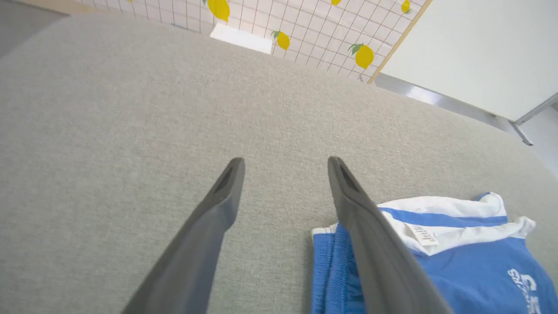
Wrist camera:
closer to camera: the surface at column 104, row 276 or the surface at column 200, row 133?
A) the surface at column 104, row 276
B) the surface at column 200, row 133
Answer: A) the surface at column 104, row 276
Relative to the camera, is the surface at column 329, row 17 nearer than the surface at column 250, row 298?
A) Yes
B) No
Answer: B) No
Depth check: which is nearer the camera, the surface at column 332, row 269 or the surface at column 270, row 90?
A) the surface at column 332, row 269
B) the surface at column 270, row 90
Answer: A) the surface at column 332, row 269
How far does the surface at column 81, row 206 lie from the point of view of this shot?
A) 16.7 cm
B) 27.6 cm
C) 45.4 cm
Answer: A) 16.7 cm
